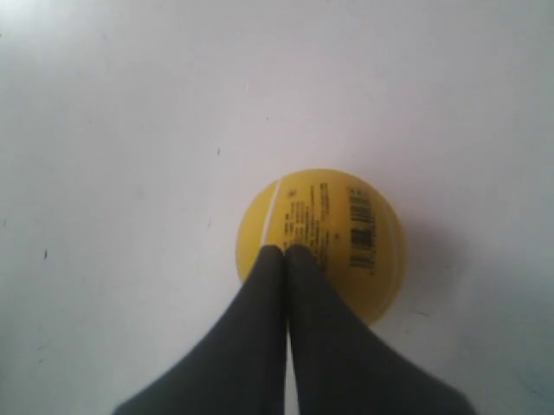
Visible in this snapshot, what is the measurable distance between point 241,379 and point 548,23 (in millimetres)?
159

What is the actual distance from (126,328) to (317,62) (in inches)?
5.85

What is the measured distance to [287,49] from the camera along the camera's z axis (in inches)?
7.37

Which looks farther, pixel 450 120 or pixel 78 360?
pixel 78 360

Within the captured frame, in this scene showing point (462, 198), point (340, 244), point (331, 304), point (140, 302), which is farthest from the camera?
point (140, 302)

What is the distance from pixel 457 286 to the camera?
15.1 centimetres

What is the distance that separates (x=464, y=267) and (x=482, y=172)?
3.4 cm

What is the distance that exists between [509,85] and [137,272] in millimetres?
174

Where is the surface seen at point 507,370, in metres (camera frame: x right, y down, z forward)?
(0.077, 0.060, 0.142)

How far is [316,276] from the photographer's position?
9.7 cm

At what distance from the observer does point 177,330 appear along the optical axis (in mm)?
191

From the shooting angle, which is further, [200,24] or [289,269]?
[200,24]

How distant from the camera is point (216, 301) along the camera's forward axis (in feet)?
0.607

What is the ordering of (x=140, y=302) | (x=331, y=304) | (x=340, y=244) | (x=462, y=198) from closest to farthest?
(x=331, y=304)
(x=340, y=244)
(x=462, y=198)
(x=140, y=302)

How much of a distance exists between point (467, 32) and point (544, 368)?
0.119 m

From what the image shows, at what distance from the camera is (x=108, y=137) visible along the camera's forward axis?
0.219 metres

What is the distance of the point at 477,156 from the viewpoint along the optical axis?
15.4 cm

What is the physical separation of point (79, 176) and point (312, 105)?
0.421 ft

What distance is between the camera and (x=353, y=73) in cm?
17.5

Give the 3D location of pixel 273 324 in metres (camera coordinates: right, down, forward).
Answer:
(-0.001, 0.026, 0.081)

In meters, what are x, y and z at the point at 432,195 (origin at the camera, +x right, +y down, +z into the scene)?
(0.058, 0.003, 0.158)

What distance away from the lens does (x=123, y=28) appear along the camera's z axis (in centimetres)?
22.5

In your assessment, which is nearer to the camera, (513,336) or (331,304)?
(331,304)
